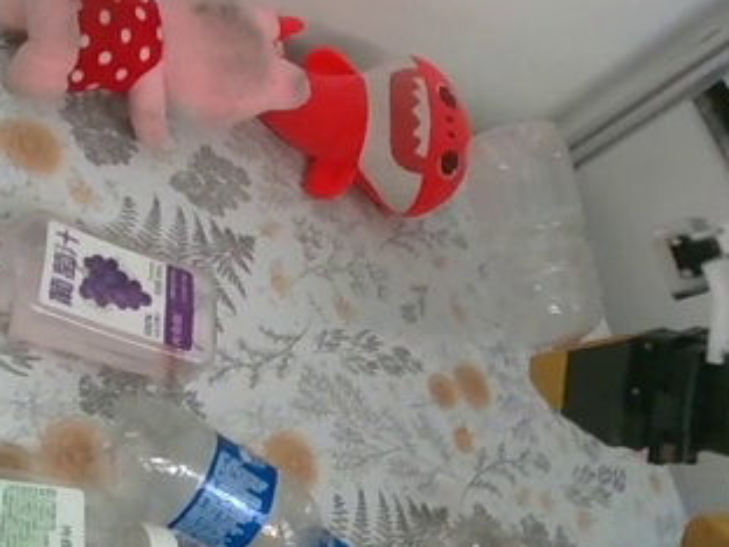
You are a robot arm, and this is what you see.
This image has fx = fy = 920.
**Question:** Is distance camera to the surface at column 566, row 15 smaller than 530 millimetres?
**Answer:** No.

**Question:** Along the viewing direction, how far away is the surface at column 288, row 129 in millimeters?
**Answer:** 698

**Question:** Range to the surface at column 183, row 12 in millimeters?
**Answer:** 588

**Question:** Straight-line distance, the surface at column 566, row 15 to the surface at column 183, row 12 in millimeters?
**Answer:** 452

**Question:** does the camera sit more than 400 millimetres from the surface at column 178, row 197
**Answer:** Yes.

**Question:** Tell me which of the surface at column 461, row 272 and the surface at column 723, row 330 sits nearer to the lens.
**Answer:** surface at column 723, row 330

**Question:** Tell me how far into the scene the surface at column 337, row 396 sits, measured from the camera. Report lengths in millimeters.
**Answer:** 632

